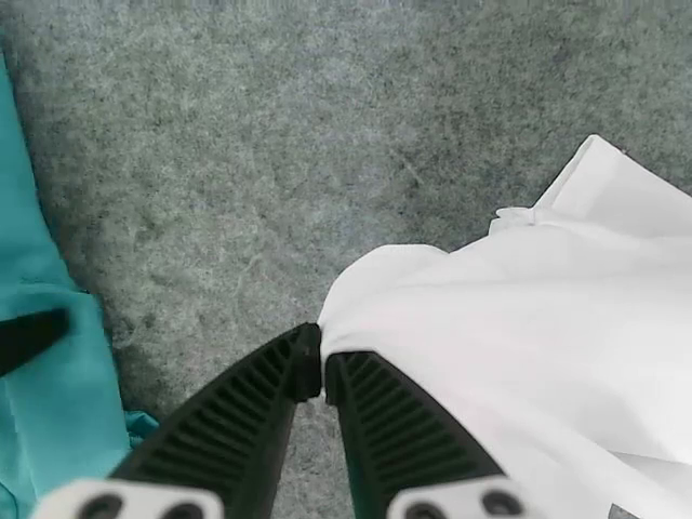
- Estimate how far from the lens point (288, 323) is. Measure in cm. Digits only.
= 25.2
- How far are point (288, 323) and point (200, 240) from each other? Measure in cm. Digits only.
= 6.1
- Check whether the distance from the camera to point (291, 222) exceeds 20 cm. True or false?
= true
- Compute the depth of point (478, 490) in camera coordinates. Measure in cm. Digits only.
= 7.5
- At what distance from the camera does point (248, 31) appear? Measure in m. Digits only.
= 0.226
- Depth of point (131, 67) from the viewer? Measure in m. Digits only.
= 0.233
